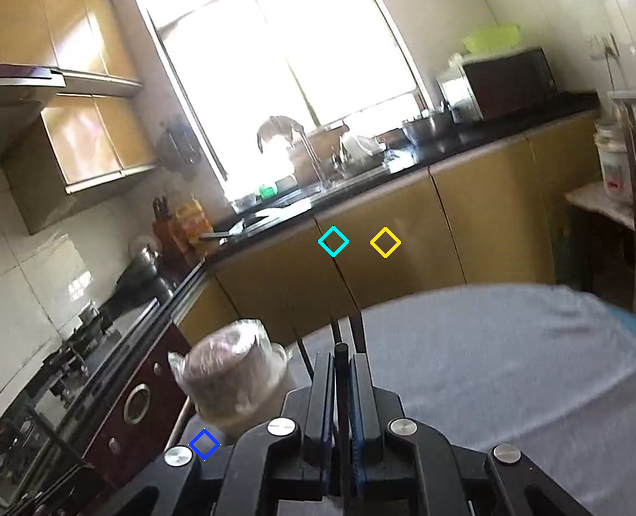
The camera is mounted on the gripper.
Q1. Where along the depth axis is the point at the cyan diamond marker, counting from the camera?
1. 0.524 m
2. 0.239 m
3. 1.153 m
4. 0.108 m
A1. 3. 1.153 m

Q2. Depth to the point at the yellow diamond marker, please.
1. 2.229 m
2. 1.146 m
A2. 2. 1.146 m

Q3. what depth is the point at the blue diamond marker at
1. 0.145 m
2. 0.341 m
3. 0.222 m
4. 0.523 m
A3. 4. 0.523 m

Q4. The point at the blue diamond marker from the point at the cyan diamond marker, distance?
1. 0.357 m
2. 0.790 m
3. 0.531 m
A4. 2. 0.790 m

